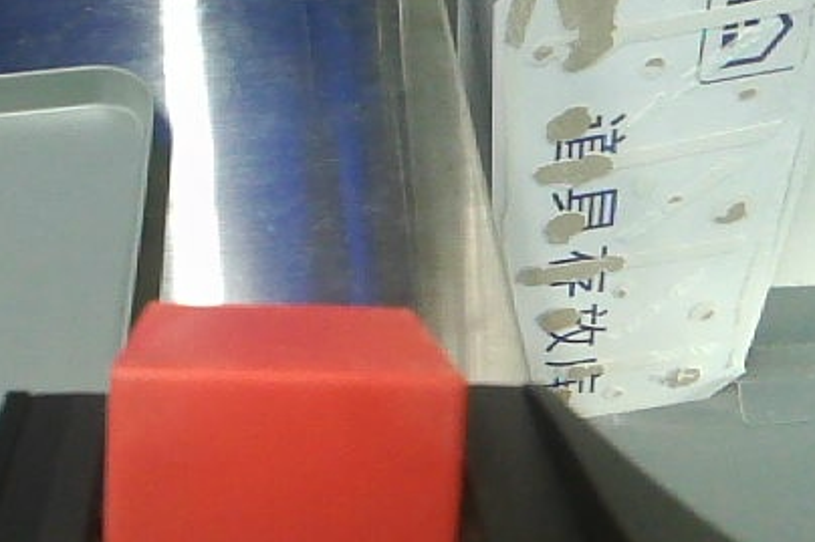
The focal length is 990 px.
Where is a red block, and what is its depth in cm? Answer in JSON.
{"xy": [285, 482], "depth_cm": 9.4}
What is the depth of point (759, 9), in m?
0.828
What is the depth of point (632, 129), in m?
0.891
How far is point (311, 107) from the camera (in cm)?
43.6
